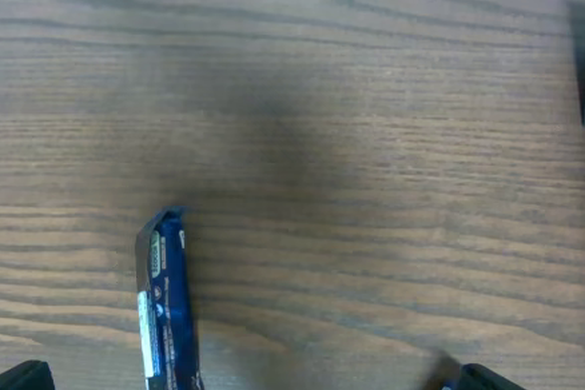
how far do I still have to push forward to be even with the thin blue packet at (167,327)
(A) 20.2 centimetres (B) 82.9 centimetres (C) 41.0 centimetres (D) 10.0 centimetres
D

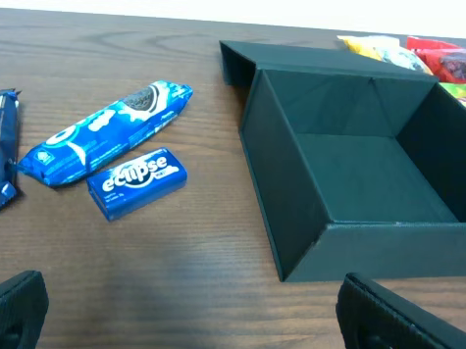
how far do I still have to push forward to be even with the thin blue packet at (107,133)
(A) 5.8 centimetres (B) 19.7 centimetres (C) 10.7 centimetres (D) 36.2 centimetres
B

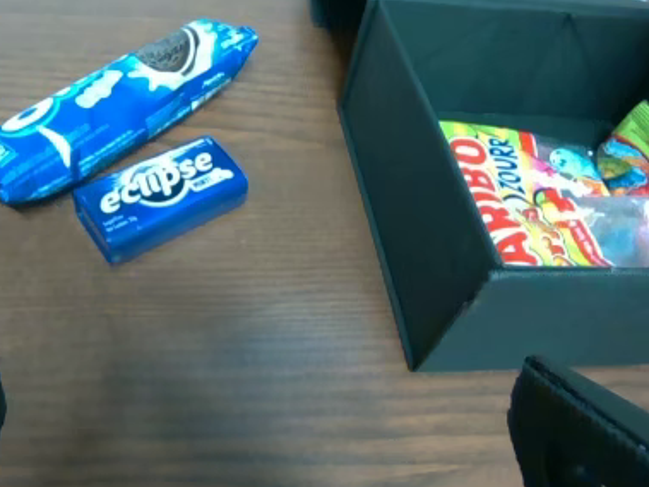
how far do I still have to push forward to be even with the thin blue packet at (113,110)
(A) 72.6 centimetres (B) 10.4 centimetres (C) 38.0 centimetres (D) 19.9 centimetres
D

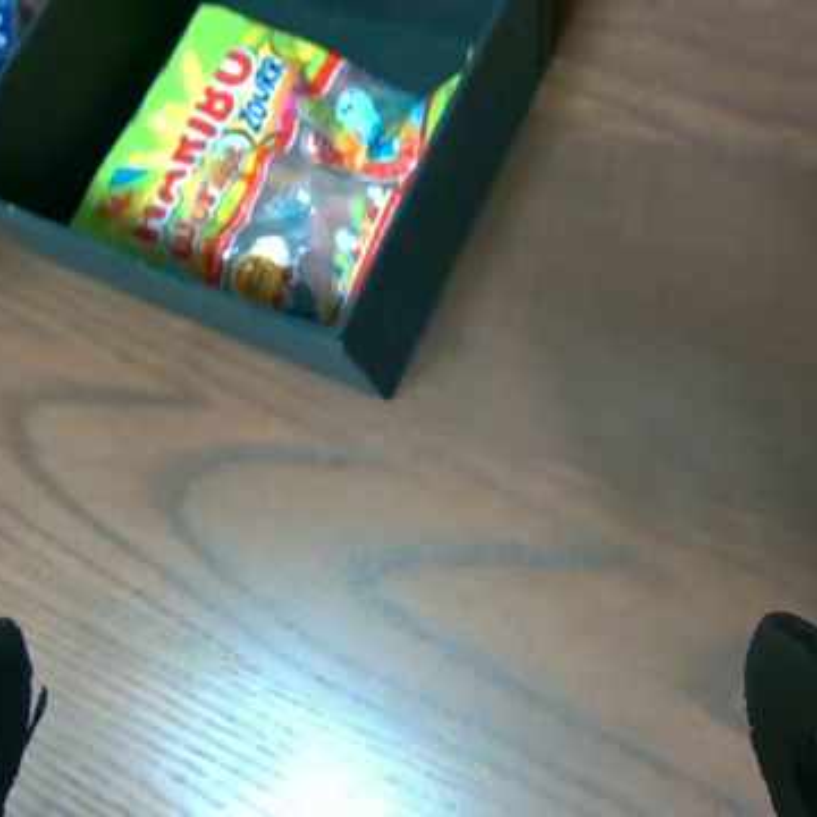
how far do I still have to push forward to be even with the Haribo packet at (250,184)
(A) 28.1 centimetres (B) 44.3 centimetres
A

